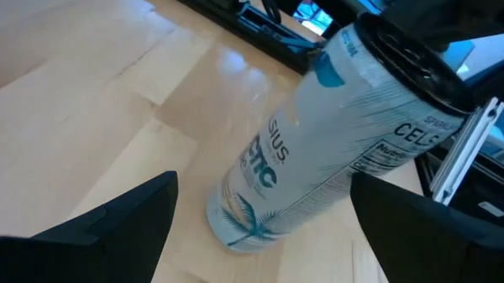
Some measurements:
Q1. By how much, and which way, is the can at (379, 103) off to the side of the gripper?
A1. 3.6 cm to the right

